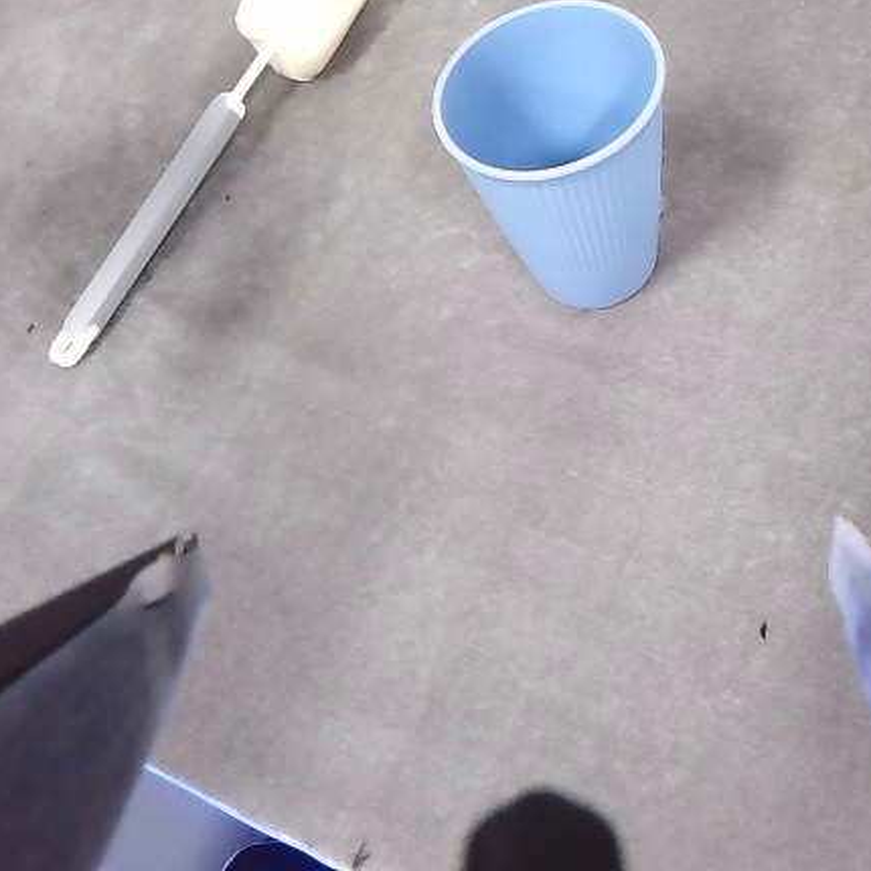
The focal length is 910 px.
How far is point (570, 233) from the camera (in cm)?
33.6
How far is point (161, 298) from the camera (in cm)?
45.9
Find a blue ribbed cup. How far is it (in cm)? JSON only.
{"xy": [545, 102], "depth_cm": 36.5}
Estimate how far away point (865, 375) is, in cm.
35.7
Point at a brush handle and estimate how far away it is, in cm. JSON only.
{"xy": [96, 304], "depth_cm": 45.2}
